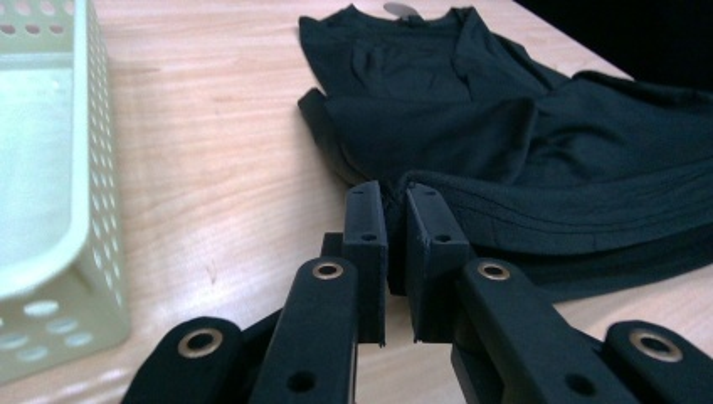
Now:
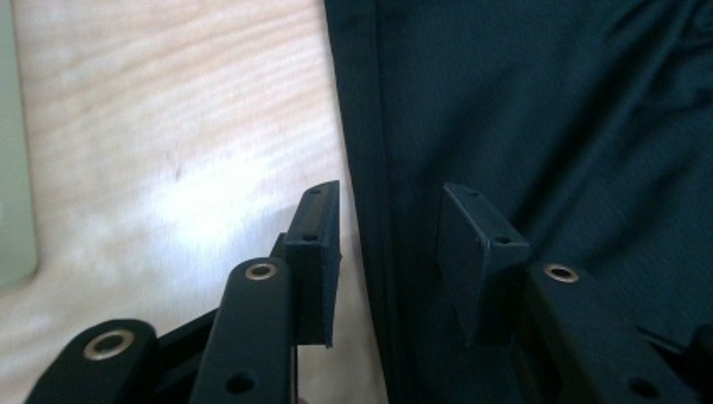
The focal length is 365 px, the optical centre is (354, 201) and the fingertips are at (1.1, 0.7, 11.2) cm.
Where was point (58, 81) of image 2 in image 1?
[141, 218]
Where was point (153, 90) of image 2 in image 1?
[201, 225]
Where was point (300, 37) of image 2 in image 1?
[293, 195]
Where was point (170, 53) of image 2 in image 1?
[211, 201]
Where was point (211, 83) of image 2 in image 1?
[236, 222]
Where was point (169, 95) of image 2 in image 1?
[210, 229]
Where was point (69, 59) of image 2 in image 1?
[149, 203]
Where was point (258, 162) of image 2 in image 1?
[263, 274]
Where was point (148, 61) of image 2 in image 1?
[197, 206]
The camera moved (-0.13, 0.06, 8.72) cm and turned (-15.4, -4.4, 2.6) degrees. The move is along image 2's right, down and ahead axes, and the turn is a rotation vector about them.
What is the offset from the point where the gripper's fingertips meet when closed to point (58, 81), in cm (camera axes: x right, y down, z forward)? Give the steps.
Same point in image 1: (141, 218)
Lens distortion: small
Without the rotation = (141, 218) rotated by (15.4, 4.4, -2.6) degrees = (172, 129)
Disparity in x = 172 − 58 = 114 px
Pixels from centre = 172 − 354 = -182 px
Depth = (focal length × move right − pixels from centre × move ahead) ÷ disparity = (365 × (-0.13) − (-182) × 8.72) ÷ 114 = (-47.45 − (-1587.04)) ÷ 114 = 1539.59 ÷ 114 = 13.5 cm
Right of the camera ≈ -11.1 cm
Down from the camera ≈ -4.5 cm
From the fingertips = (right, down, depth) − fingertips = (-11.1, -4.5, 13.5) − (1.1, 0.7, 11.2) = (-12.2, -5.2, 2.3) cm
Between the fingers? no
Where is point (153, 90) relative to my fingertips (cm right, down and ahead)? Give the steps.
Same point in image 1: (201, 225)
Lens distortion: small
Without the rotation = (201, 225) rotated by (15.4, 4.4, -2.6) degrees = (230, 133)
Disparity in x = 230 − 153 = 77 px
Pixels from centre = 230 − 354 = -124 px
Depth = (focal length × move right − pixels from centre × move ahead) ÷ disparity = (365 × (-0.13) − (-124) × 8.72) ÷ 77 = (-47.45 − (-1081.28)) ÷ 77 = 1033.83 ÷ 77 = 13.4 cm
Right of the camera = (x − centre x) × depth ÷ focal length = (153 − 354) × 13.4 ÷ 365 = -7.4 cm
Down from the camera = (y − centre y) × depth ÷ focal length = (90 − 201) × 13.4 ÷ 365 = -4.1 cm
From the fingertips = (right, down, depth) − fingertips = (-7.4, -4.1, 13.4) − (1.1, 0.7, 11.2) = (-8.5, -4.8, 2.2) cm
Between the fingers? no
